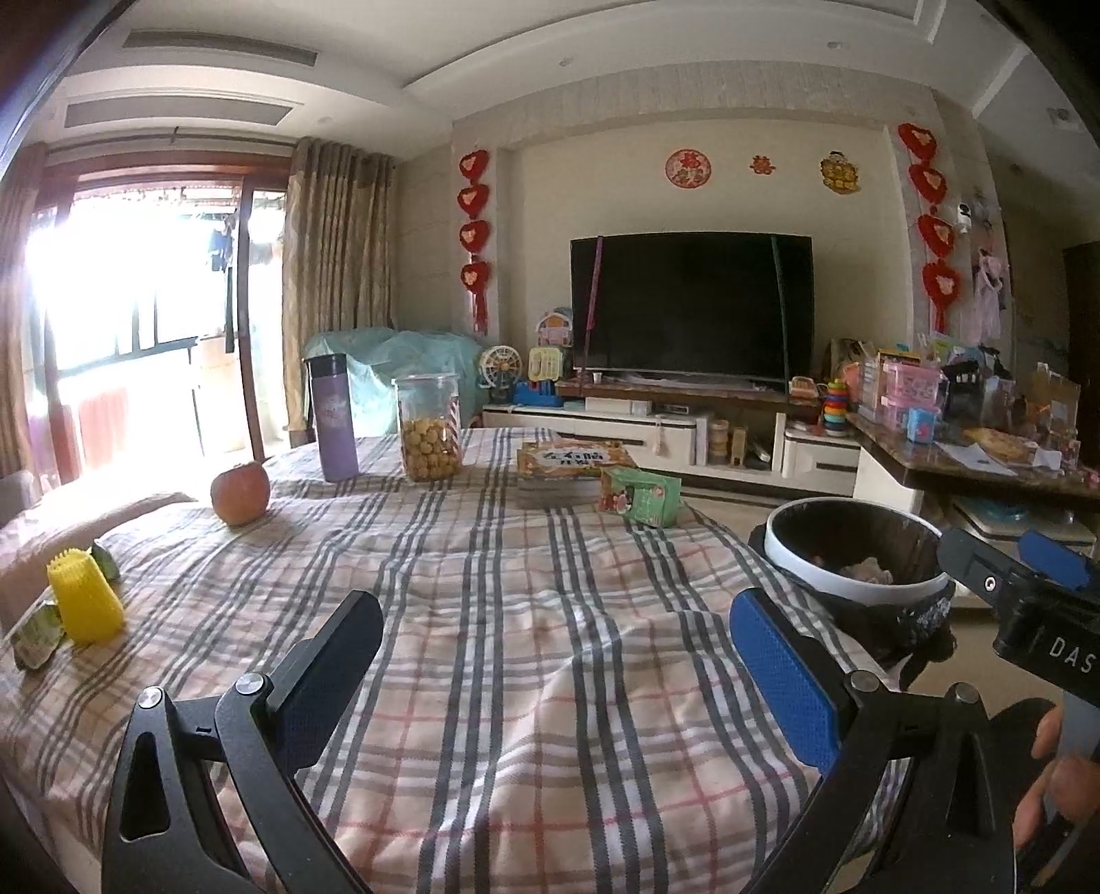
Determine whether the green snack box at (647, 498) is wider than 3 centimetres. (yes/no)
Yes
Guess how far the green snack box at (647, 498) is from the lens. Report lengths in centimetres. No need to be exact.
Around 42 centimetres.
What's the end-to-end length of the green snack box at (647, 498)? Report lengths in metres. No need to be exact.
Best guess, 0.09 metres.
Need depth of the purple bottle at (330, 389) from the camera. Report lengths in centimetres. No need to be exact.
I'd say 56 centimetres.
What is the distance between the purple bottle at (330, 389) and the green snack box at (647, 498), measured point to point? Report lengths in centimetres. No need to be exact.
Roughly 48 centimetres.
